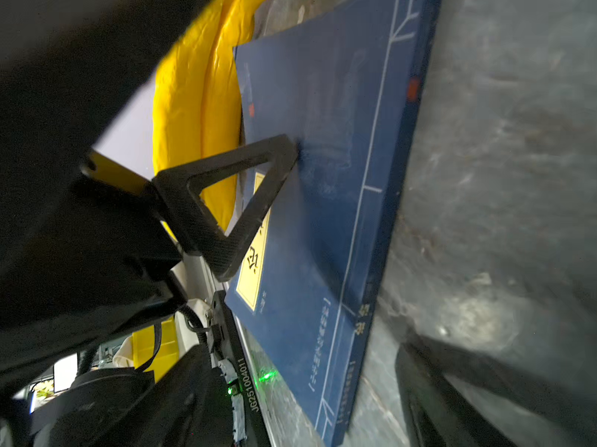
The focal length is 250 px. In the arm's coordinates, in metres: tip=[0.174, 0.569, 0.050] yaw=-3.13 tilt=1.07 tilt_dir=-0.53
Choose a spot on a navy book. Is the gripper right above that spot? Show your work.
Navy book: at (327, 232)
Spot straight below the gripper: (353, 337)
Gap right in the image ≈ -0.015 m
Gap up in the image ≈ 0.042 m
Image right, in the arm's axes = (cos(yaw), sin(yaw)) = (cos(-3.13), sin(-3.13)) = (-1.000, -0.012)
Image up, in the arm's axes = (-sin(yaw), cos(yaw)) = (0.012, -1.000)
Move = gap right · image right + gap up · image up = -0.015 · (-1.000, -0.012) + 0.042 · (0.012, -1.000) = (0.016, -0.042) m
Target = tip + move = (0.174, 0.569) + (0.016, -0.042) = (0.190, 0.527) m
Length of the move = √(0.016² + (-0.042)²) = 0.045 m
Lined up (within 0.02 m)? 0.045 ≥ 0.02, so no
